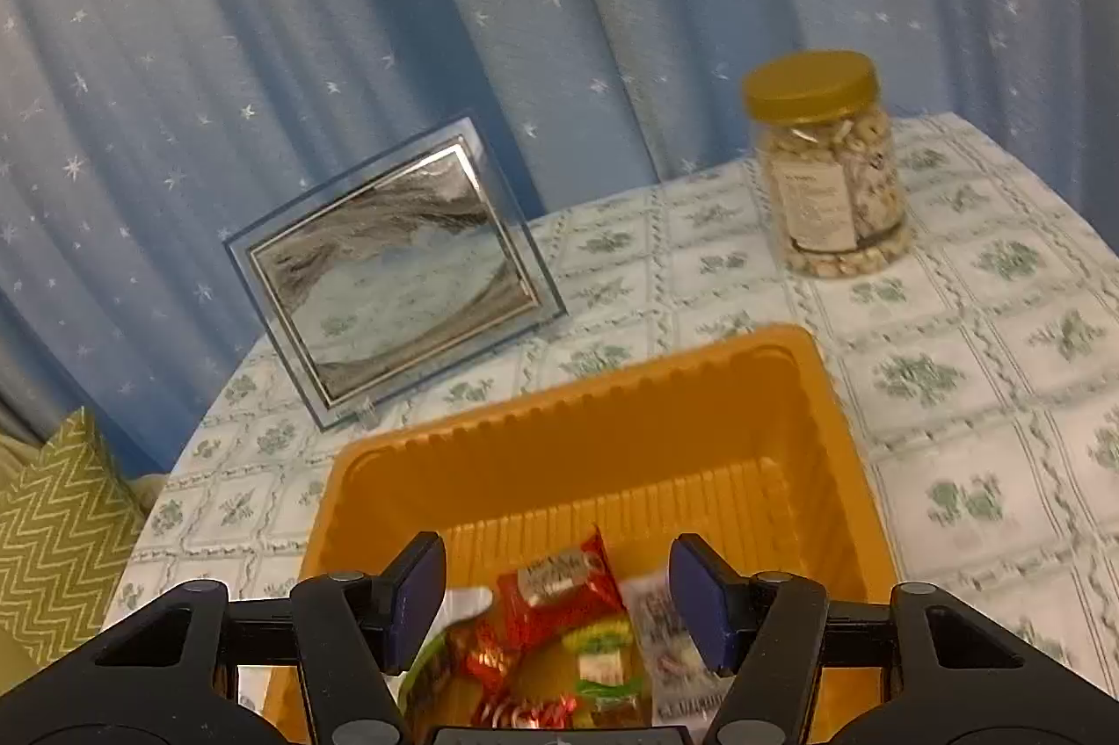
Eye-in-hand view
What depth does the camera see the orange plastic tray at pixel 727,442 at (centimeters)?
About 33.1 centimeters from the camera.
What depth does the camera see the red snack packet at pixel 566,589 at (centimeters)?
About 29.0 centimeters from the camera.
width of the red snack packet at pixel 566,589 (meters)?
Probably around 0.036 meters.
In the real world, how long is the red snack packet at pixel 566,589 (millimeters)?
54 millimeters end to end.
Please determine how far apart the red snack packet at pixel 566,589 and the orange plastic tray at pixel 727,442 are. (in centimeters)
11.2 centimeters
